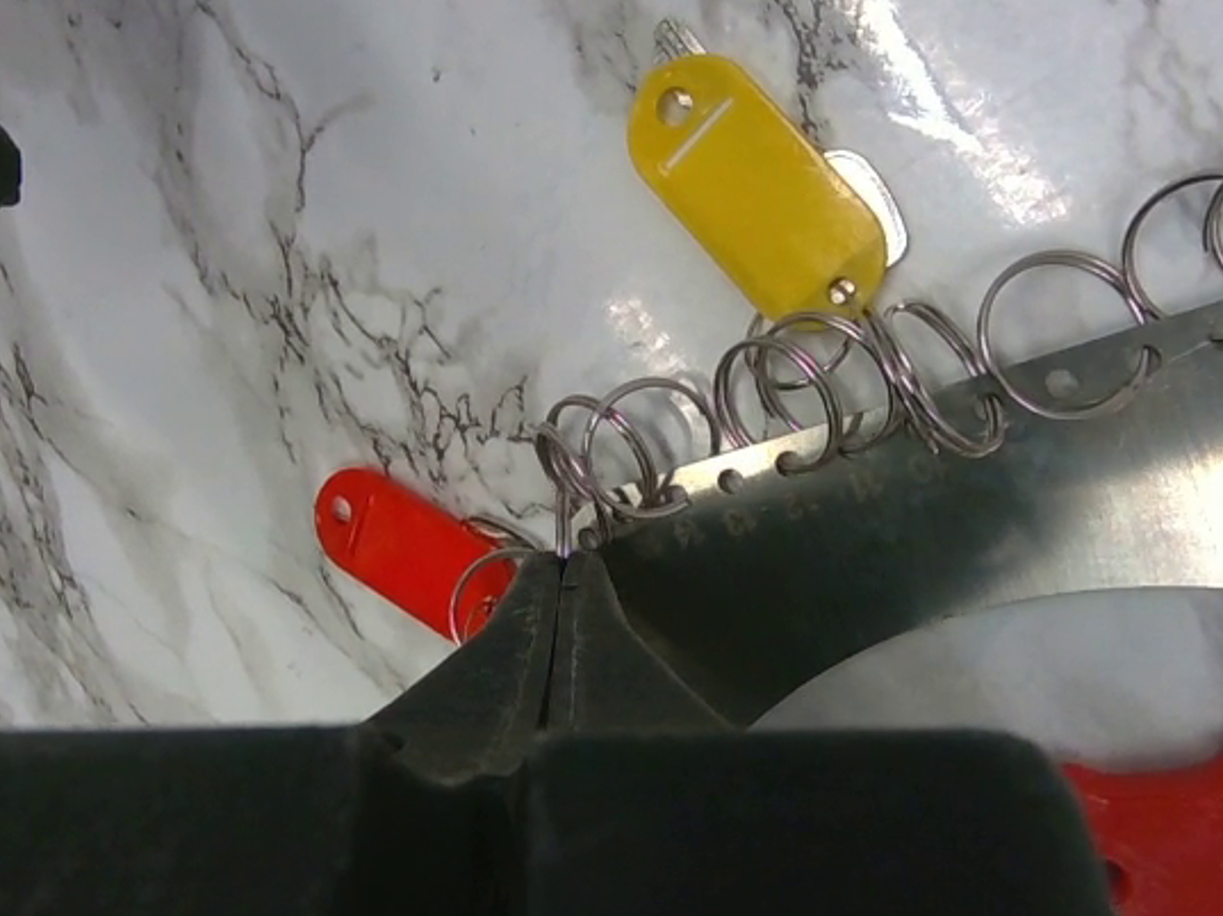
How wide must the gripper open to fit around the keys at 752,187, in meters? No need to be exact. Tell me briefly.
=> To grasp the keys at 752,187, the gripper must open about 0.02m.
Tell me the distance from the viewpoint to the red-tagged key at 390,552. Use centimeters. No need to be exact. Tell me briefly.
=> The red-tagged key at 390,552 lies at roughly 18cm from the camera.
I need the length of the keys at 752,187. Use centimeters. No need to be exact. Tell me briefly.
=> Measured along its longest side, the keys at 752,187 is about 5cm.
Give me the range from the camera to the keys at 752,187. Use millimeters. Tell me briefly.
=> The keys at 752,187 lies at roughly 134mm from the camera.
